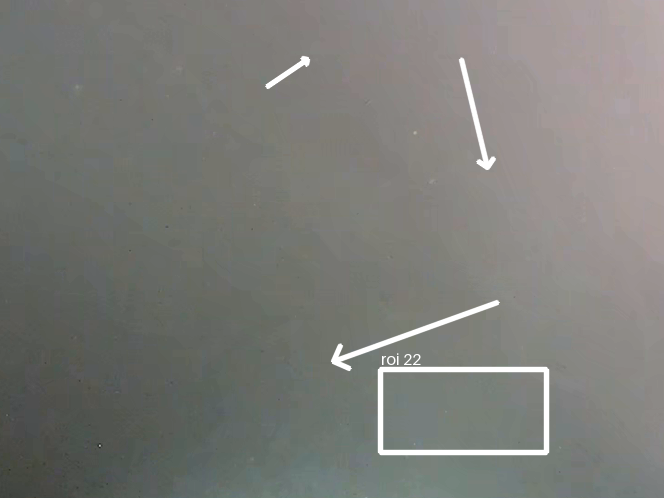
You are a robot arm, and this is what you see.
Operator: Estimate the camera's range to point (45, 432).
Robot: 4.0 inches
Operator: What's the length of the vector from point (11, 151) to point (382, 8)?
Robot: 2.9 inches
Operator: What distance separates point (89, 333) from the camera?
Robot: 4.1 inches
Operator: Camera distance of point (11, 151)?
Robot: 3.9 inches
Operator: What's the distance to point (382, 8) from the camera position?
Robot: 5.0 inches
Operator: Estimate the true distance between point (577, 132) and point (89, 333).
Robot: 4.6 inches
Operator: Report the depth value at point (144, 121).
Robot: 4.2 inches
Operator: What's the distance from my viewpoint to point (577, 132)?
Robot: 5.9 inches
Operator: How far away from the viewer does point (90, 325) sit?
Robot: 4.1 inches
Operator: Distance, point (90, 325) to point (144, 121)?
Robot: 1.3 inches
